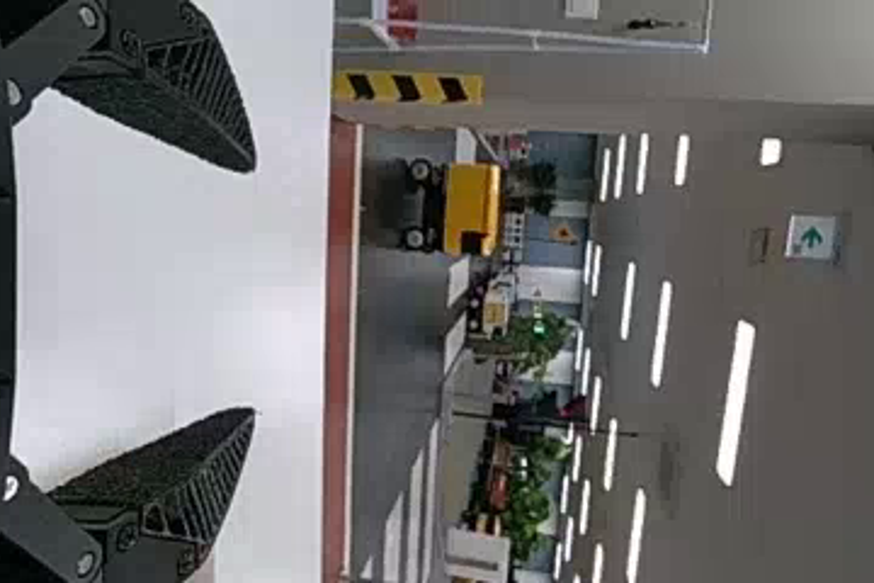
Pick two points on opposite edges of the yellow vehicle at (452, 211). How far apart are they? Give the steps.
True size ≈ 71.2 cm
Edge pixels: (449, 253), (456, 163)
Size in the image = √((456 - 449)² + (253 - 163)²) = 90 px
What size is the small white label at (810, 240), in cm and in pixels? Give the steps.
True size ≈ 22.3 cm
Edge pixels: (810, 217), (810, 258)
Size in the image = 258 - 217 = 41 px
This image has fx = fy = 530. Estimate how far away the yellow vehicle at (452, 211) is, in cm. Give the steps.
Depth = focal length × true size / size in the image = 530 × 71.2 / 90 = 419.3 cm
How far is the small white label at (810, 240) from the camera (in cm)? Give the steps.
Depth = focal length × true size / size in the image = 530 × 22.3 / 41 = 288.3 cm
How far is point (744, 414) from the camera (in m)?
3.891
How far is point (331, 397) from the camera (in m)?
3.032
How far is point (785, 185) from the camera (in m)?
3.536
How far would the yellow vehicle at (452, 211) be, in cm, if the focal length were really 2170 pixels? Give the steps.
Depth = focal length × true size / size in the image = 2170 × 71.2 / 90 = 1716.7 cm
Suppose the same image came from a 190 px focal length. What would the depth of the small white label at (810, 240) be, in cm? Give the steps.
Depth = focal length × true size / size in the image = 190 × 22.3 / 41 = 103.3 cm
